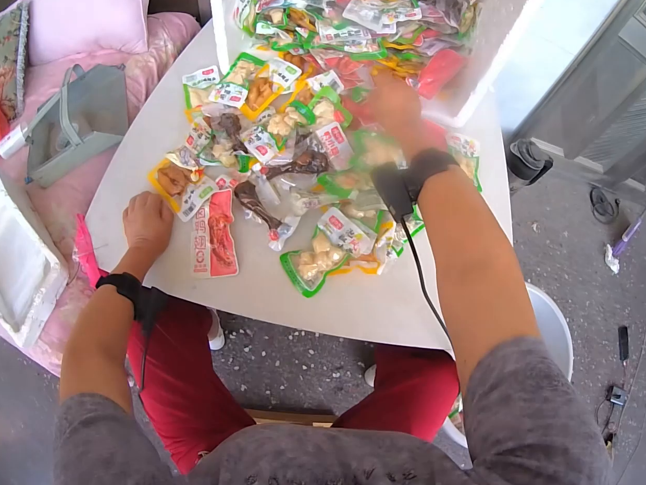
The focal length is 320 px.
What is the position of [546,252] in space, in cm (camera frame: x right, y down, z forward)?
(88.0, 5.9, 104.3)

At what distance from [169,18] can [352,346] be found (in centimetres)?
111.8

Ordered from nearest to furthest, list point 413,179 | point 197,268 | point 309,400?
point 413,179 → point 197,268 → point 309,400

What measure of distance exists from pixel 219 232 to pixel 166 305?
0.500ft

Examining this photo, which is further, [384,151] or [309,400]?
[309,400]

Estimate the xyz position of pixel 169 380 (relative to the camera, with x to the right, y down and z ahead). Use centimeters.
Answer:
(-23.7, 21.1, 41.3)

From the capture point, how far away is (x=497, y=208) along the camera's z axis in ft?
1.809

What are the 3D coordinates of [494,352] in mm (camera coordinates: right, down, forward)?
(125, 86, 205)

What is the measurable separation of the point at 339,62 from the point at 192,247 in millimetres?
433

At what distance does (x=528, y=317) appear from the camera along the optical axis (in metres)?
0.219

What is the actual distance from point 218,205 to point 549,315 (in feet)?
2.915

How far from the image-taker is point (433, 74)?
1.792ft

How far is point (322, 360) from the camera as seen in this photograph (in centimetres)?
87.6

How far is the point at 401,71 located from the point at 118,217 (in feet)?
1.965

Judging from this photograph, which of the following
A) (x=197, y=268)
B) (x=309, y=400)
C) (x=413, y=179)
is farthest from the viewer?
(x=309, y=400)

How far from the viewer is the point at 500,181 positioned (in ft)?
1.870

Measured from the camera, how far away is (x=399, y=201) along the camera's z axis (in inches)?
14.12

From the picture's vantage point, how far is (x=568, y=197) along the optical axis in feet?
3.798

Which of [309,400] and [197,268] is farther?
[309,400]

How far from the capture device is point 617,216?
1155 mm

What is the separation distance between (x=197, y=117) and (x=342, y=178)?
285 millimetres

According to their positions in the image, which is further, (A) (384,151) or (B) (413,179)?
(A) (384,151)

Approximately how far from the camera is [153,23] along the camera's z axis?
26.75 inches
